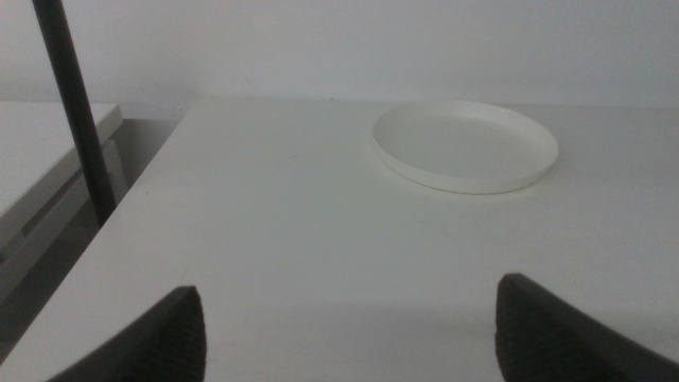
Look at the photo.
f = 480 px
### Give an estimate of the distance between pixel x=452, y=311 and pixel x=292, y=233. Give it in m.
0.140 m

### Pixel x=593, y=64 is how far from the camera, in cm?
58.3 cm

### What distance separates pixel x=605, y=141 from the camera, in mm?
533 mm

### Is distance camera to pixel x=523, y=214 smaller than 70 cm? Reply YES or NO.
YES

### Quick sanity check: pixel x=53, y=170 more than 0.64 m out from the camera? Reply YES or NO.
NO

